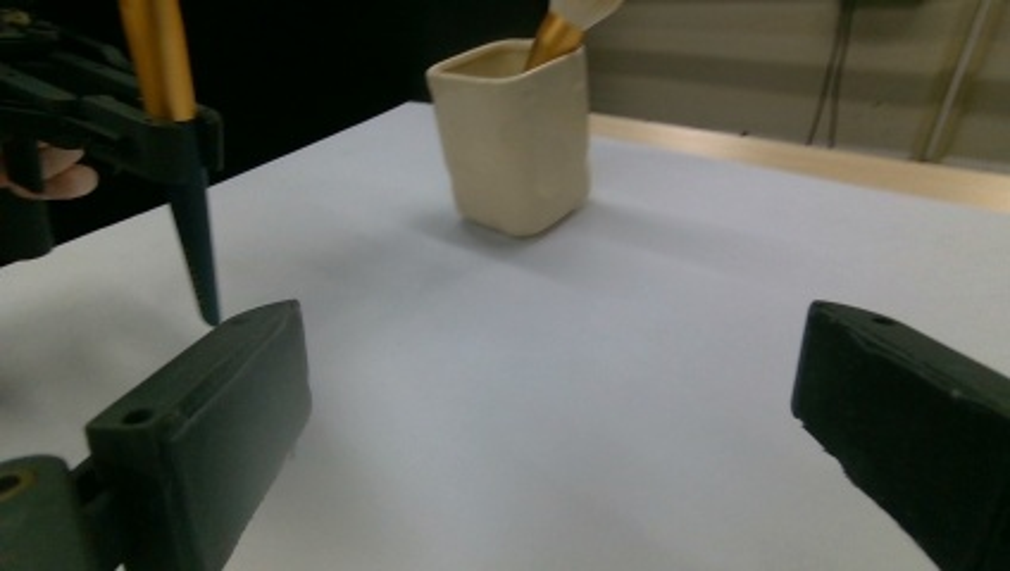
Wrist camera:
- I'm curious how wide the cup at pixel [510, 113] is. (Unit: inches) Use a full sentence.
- The real width of the cup at pixel [510, 113] is roughly 3.8 inches.
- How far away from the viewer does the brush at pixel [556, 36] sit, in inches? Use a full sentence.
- Along the camera's viewing axis, the brush at pixel [556, 36] is 12.2 inches out.
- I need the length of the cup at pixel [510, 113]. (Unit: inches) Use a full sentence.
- In the real world, the longest dimension of the cup at pixel [510, 113] is about 5.4 inches.
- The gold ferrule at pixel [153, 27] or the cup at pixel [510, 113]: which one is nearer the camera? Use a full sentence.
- From the camera's viewpoint, the closer of the gold ferrule at pixel [153, 27] and the cup at pixel [510, 113] is the gold ferrule.
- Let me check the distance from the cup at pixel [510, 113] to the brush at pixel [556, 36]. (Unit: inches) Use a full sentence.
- The segment joining the cup at pixel [510, 113] and the brush at pixel [556, 36] has a length of 2.3 inches.
